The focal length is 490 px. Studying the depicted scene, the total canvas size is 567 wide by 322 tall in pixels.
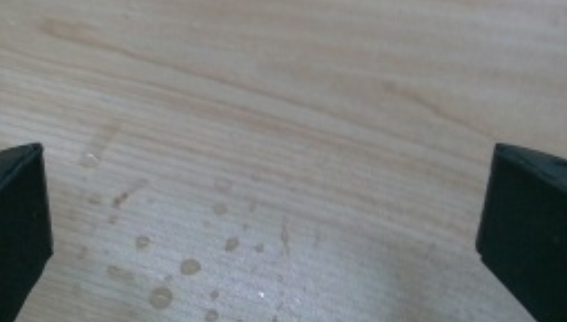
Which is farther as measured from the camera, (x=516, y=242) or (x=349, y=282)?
(x=349, y=282)

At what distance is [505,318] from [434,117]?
0.184 ft

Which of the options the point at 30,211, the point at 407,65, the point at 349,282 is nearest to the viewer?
the point at 30,211

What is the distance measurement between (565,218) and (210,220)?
0.266ft

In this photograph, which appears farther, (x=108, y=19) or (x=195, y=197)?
(x=108, y=19)

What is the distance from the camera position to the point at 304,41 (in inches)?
6.25

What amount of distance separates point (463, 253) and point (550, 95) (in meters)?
0.059

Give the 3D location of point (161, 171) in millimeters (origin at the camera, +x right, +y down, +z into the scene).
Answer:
(-35, 3, 136)

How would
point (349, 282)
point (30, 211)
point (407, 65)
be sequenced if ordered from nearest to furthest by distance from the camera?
point (30, 211), point (349, 282), point (407, 65)

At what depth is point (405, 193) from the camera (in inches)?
5.40

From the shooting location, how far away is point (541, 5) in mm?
170

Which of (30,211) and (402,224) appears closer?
(30,211)

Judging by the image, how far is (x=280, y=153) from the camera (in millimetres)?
140

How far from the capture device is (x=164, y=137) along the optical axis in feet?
0.461

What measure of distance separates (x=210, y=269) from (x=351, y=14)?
0.096 metres

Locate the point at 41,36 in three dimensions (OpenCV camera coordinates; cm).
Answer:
(-8.3, -4.2, 15.5)

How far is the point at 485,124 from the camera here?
148 mm

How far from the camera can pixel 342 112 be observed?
0.148 m

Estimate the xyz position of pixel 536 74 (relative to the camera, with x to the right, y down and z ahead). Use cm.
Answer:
(7.7, -2.7, 15.7)

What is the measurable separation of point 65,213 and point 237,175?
0.049 metres

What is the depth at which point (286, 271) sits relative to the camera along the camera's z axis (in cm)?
12.6

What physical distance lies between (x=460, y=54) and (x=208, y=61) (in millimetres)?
80

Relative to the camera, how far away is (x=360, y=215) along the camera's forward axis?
134 mm
